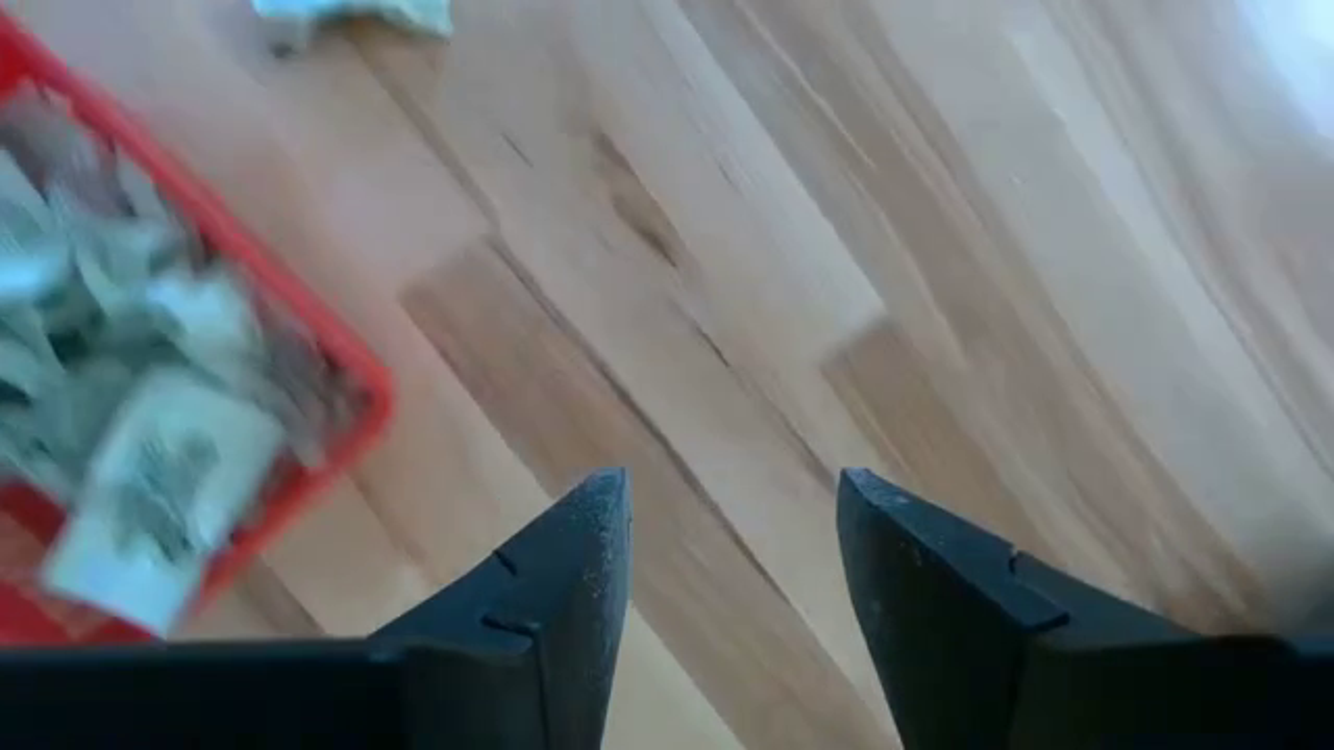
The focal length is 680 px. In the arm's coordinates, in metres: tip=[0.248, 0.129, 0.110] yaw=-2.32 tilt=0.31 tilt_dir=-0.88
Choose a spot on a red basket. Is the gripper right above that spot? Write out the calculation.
Red basket: pixel (38, 617)
Going straight down, the gripper lands at: (694, 414)
Error right in the picture ≈ -0.172 m
Error up in the picture ≈ -0.047 m
Picture right, in the arm's axes = (cos(yaw), sin(yaw)) = (cos(-2.32), sin(-2.32)) = (-0.681, -0.732)
Picture up, in the arm's axes = (-sin(yaw), cos(yaw)) = (0.732, -0.681)
Move = error right * picture right + error up * picture up = -0.172 * (-0.681, -0.732) + (-0.047) * (0.732, -0.681) = (0.083, 0.158) m
New position = tip + move = (0.248, 0.129) + (0.083, 0.158) = (0.331, 0.287) m
Length of the move = sqrt(0.083^2 + 0.158^2) = 0.178 m
Lined up (within 0.02 m)? 0.178 >= 0.02, so no
